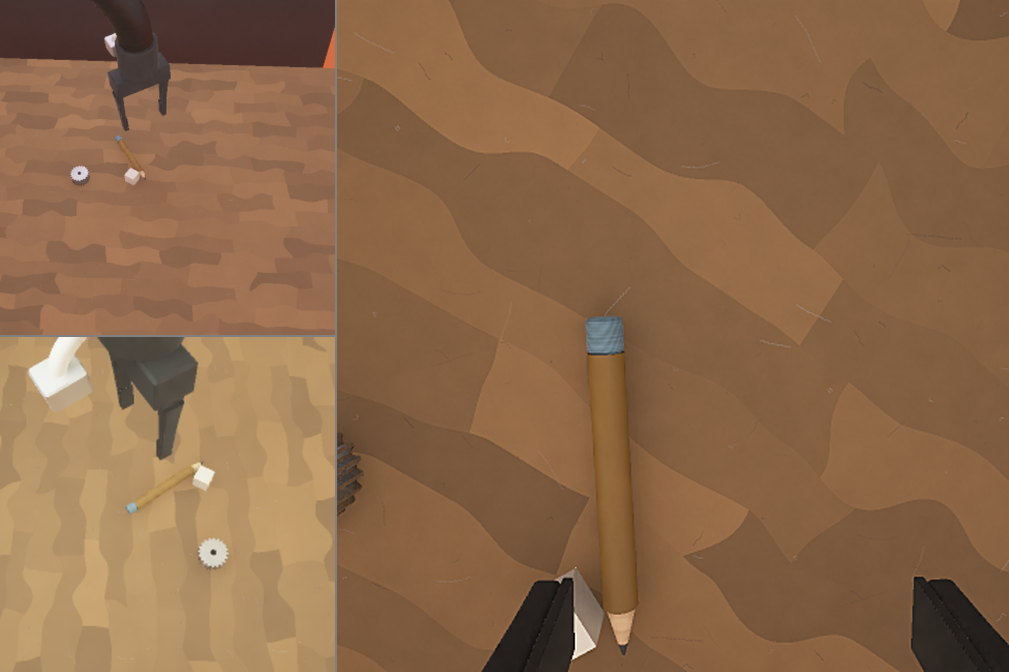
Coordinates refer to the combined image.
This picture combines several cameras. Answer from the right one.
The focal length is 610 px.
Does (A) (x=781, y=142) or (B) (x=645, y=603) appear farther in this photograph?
(B) (x=645, y=603)

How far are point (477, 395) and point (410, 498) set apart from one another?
0.159 feet

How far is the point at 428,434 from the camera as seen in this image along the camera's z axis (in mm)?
235

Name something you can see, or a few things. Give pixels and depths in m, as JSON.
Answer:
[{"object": "marker", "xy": [613, 472], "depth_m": 0.221}]

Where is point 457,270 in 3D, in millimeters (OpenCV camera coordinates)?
(-79, -24, 228)

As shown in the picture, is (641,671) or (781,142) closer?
(781,142)

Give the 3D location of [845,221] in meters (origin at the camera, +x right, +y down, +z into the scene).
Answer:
(0.063, -0.042, 0.222)

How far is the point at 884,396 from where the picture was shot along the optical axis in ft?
0.75

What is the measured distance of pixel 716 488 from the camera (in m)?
0.23

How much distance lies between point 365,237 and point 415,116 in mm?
47

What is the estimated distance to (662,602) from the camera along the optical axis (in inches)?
9.44

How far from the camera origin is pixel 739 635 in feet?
0.79

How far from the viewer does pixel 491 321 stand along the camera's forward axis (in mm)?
229

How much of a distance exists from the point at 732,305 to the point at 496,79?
11.6 cm

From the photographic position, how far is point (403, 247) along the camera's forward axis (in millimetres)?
227

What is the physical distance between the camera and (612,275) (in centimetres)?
22.6

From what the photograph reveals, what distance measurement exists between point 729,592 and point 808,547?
0.116 ft
